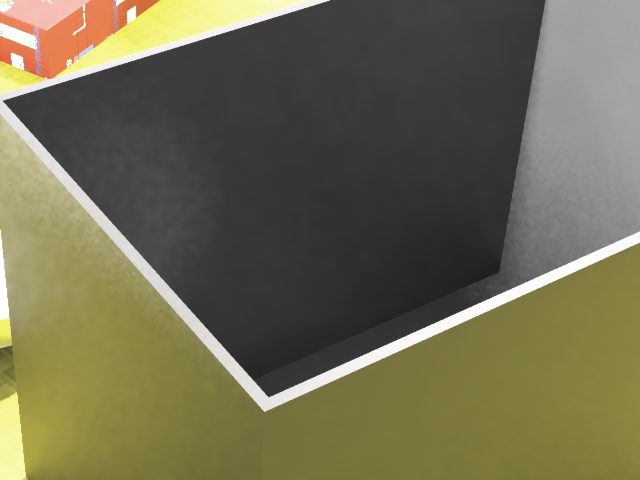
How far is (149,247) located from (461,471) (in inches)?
7.79

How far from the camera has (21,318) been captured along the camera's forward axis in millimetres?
649

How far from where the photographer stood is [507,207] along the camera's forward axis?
0.83 metres

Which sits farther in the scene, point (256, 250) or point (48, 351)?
point (256, 250)

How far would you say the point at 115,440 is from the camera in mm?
598

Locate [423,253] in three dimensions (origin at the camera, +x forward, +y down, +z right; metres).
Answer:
(0.810, 0.007, 0.056)

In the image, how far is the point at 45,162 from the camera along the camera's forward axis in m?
0.56

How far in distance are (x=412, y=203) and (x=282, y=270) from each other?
3.19 inches

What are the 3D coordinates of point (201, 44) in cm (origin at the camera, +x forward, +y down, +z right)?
(63.4, -8.2, -5.0)

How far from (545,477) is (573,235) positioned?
0.22 meters

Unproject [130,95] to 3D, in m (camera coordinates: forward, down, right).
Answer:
(0.627, -0.060, -0.079)

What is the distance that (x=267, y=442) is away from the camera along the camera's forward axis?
1.566 ft

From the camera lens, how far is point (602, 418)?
60.3cm

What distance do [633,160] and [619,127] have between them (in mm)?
18

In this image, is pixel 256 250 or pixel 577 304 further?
pixel 256 250

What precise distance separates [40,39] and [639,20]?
1.419 ft

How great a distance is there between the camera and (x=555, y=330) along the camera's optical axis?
1.781 ft

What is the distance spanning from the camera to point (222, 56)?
0.65 metres

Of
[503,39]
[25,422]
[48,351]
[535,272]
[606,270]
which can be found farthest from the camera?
[535,272]

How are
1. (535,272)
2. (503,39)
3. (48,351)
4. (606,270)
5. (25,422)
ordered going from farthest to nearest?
1. (535,272)
2. (503,39)
3. (25,422)
4. (48,351)
5. (606,270)

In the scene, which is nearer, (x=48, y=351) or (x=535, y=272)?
(x=48, y=351)

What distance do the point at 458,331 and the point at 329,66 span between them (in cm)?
21.6

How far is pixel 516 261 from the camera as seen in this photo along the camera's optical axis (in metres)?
0.85
